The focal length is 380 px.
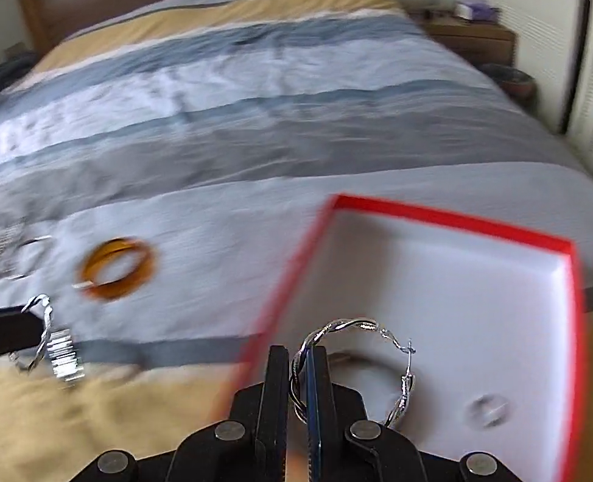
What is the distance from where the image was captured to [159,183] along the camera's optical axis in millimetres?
421

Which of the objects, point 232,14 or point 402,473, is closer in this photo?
point 402,473

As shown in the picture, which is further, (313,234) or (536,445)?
(313,234)

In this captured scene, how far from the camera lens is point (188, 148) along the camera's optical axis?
18.71 inches

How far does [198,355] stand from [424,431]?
0.165 metres

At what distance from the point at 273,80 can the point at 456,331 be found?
0.551 m

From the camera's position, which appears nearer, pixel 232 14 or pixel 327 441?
pixel 327 441

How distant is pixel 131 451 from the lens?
8.15 inches

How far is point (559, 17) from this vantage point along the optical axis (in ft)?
3.022

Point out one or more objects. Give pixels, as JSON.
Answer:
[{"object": "matching silver hoop earring", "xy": [387, 335]}]

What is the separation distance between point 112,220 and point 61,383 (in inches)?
7.68

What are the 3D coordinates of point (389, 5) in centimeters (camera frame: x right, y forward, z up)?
(32.3, 110.5, 83.1)

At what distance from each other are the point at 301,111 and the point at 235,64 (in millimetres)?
337

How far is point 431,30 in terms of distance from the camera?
1272 millimetres

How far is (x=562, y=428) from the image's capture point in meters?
0.169

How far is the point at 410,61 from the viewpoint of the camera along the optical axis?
649 millimetres

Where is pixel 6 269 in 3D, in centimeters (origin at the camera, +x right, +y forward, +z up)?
(-35.9, 36.3, -3.0)

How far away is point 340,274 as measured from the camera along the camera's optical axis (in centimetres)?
29.0
